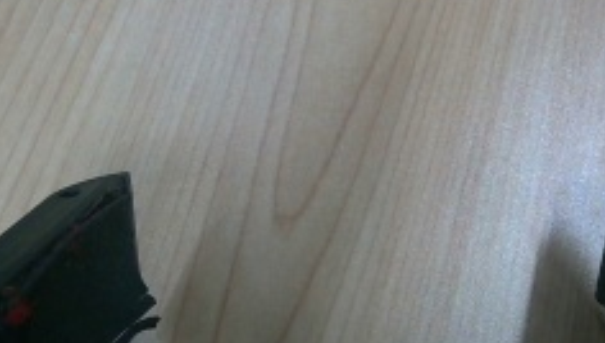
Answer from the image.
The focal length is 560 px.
> I'd like the distance from the camera to the spot at pixel (255, 154).
0.117m.
> i need the depth for the spot at pixel (101, 16)
0.134m.
> Find the distance between the spot at pixel (483, 262) and the camera.
0.105m.
> what depth is the spot at pixel (267, 285) at
0.107m.
> Measure the straight-line distance from the spot at pixel (101, 16) to the spot at pixel (160, 223).
0.055m.
